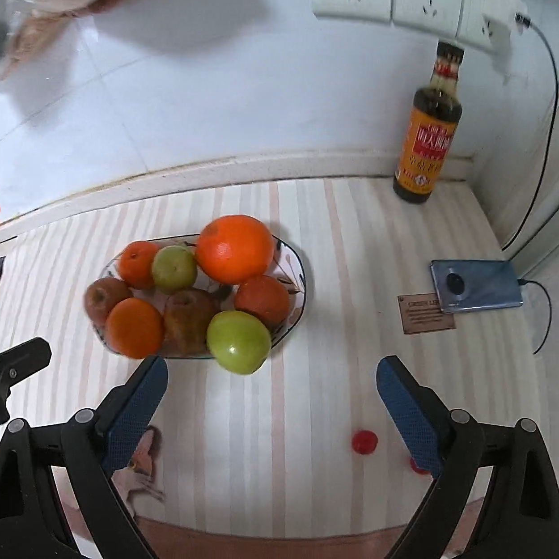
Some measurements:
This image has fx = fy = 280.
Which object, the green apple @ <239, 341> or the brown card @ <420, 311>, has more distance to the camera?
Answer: The brown card
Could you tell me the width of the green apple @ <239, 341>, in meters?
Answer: 0.058 m
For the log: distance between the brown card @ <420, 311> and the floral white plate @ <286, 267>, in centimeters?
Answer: 17.3 cm
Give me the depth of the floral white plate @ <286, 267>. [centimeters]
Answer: 32.2 cm
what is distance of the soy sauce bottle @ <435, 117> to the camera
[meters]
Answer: 0.239 m
